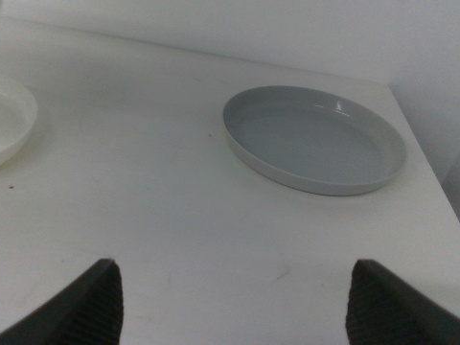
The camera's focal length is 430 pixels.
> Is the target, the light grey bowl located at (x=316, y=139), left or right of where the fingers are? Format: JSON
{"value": "right"}
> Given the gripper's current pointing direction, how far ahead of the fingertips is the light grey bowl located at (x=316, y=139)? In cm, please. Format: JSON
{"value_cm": 33.8}
